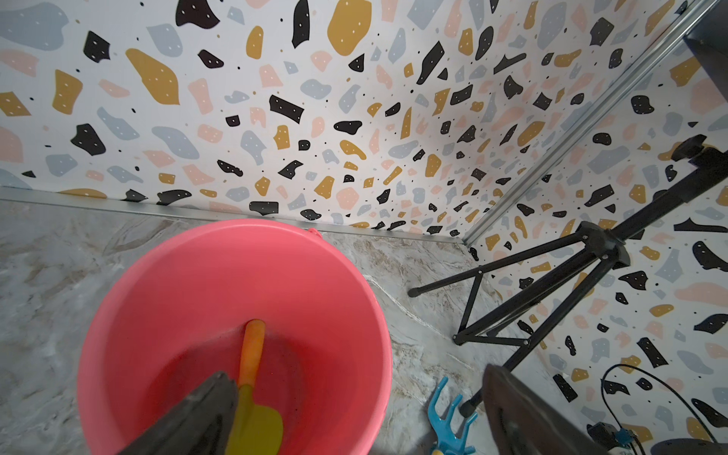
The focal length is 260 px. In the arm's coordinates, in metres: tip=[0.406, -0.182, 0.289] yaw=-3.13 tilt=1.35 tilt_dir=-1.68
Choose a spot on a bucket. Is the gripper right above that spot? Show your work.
Bucket: at (220, 275)
Going straight down, the gripper lands: below the picture
Gap right in the picture ≈ -0.082 m
Gap up in the picture ≈ 0.134 m
Picture right, in the arm's axes = (cos(yaw), sin(yaw)) = (cos(-3.13), sin(-3.13)) = (-1.000, -0.012)
Picture up, in the arm's axes = (-sin(yaw), cos(yaw)) = (0.012, -1.000)
Move = gap right × picture right + gap up × picture up = -0.082 × (-1.000, -0.012) + 0.134 × (0.012, -1.000) = (0.084, -0.133) m
Goal = tip + move = (0.406, -0.182) + (0.084, -0.133) = (0.490, -0.315) m
Distance to move = √(0.084² + (-0.133)²) = 0.157 m
Lined up (within 0.02 m)? 0.157 ≥ 0.02, so no
